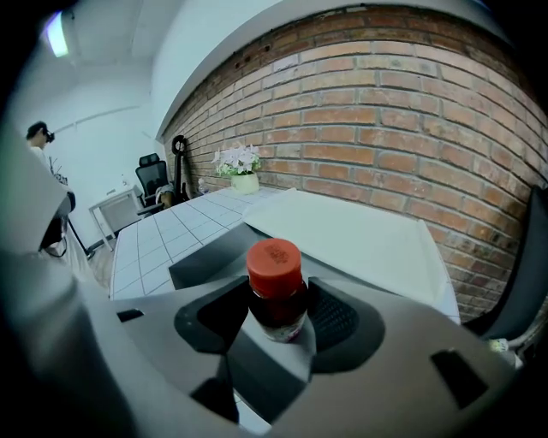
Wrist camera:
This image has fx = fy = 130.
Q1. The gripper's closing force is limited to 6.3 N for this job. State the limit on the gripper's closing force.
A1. 6.3 N

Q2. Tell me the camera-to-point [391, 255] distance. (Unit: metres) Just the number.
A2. 0.101

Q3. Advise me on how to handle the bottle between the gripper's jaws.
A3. Hold it upright with a steady, gentle grip so it doesn't slip or tip over.

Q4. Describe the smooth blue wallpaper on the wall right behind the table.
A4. That wall has no smooth blue wallpaper; it is made of reddish-brown bricks with pale mortar.

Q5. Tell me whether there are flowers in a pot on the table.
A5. Yes, there are.

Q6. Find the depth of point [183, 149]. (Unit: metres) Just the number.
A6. 1.060

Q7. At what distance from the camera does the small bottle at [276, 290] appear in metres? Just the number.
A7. 0.077

